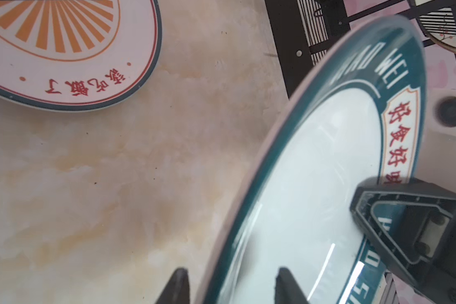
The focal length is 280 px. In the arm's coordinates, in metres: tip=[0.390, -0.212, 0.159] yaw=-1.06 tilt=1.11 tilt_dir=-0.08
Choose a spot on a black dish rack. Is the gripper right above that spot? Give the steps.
Black dish rack: pixel (454, 19)
Spot straight below the gripper: (61, 265)
Error right in the image ~ 0.262 m
Error up in the image ~ 0.220 m
Image right, in the arm's axes = (cos(yaw), sin(yaw)) = (cos(-1.06), sin(-1.06)) = (0.489, -0.872)
Image up, in the arm's axes = (-sin(yaw), cos(yaw)) = (0.872, 0.489)
Move = error right * image right + error up * image up = 0.262 * (0.489, -0.872) + 0.220 * (0.872, 0.489) = (0.320, -0.121) m
Target = tip + move = (0.390, -0.212) + (0.320, -0.121) = (0.710, -0.333) m
Distance to move = sqrt(0.320**2 + (-0.121)**2) = 0.342 m
Lined up (within 0.02 m)? 0.342 >= 0.02, so no
